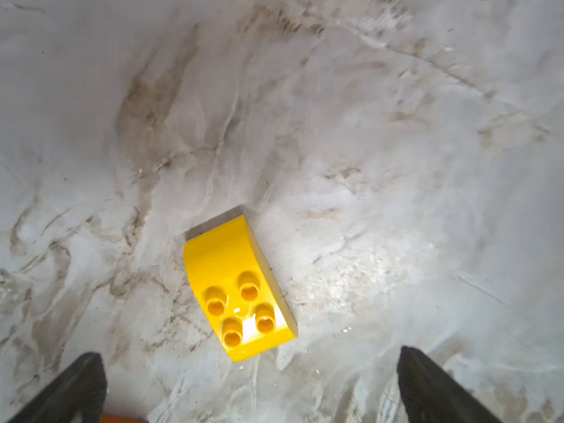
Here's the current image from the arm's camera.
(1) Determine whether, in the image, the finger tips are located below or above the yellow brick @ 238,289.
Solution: Below
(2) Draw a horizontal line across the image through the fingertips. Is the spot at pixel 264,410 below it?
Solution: Yes
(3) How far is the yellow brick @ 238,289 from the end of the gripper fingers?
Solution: About 4.8 cm
